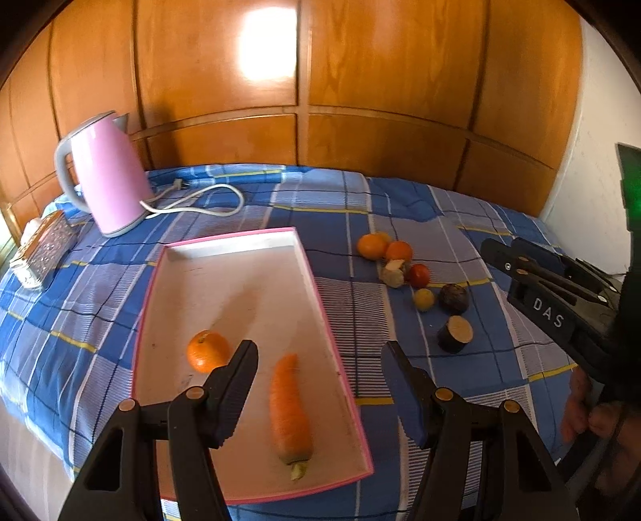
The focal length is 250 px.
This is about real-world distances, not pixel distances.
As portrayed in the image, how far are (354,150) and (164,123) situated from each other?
1.467ft

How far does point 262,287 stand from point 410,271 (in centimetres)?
18.4

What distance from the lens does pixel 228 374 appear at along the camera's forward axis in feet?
0.269

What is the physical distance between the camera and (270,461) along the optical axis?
15.5 centimetres

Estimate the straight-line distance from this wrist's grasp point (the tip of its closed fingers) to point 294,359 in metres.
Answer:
0.098

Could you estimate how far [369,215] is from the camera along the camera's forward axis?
1.342 ft

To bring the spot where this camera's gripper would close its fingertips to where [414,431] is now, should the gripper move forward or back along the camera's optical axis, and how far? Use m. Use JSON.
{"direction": "back", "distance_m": 0.068}

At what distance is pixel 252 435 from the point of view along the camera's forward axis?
169 millimetres

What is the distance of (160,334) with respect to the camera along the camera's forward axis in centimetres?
22.6

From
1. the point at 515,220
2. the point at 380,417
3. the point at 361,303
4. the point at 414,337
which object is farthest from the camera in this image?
the point at 515,220

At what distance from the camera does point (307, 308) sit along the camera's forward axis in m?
0.267

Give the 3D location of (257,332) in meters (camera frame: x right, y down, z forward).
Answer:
(-0.062, 0.054, 0.243)

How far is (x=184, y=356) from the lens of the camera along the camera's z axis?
214 millimetres

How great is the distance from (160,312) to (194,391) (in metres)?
0.222

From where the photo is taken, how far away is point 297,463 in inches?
5.51

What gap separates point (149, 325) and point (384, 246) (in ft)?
1.005

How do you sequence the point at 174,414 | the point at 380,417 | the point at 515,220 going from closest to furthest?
the point at 174,414 → the point at 380,417 → the point at 515,220

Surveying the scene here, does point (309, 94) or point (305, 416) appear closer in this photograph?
point (305, 416)

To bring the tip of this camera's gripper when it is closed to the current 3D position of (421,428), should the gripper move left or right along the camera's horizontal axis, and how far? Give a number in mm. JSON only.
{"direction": "right", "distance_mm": 32}

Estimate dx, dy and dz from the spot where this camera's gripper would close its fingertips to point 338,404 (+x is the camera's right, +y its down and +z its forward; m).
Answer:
(0.018, 0.074, 0.063)

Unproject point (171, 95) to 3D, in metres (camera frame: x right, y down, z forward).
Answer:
(-0.321, -0.401, 0.354)

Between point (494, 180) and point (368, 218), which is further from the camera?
point (494, 180)

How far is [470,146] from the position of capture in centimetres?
44.0

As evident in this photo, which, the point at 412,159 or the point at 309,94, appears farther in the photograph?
the point at 412,159

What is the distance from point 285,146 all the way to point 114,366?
0.501 m

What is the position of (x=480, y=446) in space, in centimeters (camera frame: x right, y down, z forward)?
(15.6, 16.1, 15.6)

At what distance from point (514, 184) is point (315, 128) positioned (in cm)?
55.3
